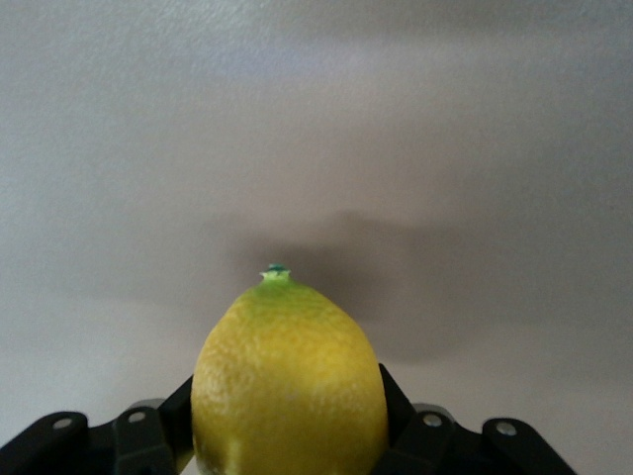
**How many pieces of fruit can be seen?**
Just one

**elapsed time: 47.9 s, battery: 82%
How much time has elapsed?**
47.9 s

**Taking 50 millimeters as the threshold, is the yellow lemon near (289,381) beyond it from the camera? Answer yes or no.**
Yes

**Of point (182,100) and point (85,358), is the latter farther from the camera? Answer yes or no.**
Yes

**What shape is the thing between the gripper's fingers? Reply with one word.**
Oval

**What's the z-distance of point (469,350) from the camera (millimeters)? Tell me briefly.**
That's 190 millimeters.

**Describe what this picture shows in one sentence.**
A yellow lemon with a greenish stem end sits between black gripper fingers in front of a plain grey surface.

